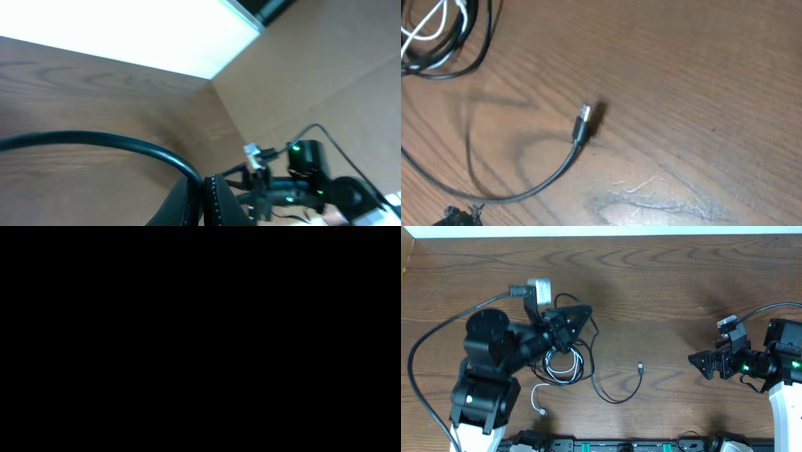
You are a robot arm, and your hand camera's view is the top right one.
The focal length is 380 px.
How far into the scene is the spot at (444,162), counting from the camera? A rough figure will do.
40 centimeters
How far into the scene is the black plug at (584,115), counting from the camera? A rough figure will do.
32 centimeters
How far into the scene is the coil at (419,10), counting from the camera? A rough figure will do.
47 centimeters
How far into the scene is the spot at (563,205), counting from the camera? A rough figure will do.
32 centimeters
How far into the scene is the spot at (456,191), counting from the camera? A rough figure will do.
38 centimeters
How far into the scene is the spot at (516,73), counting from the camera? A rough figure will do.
37 centimeters
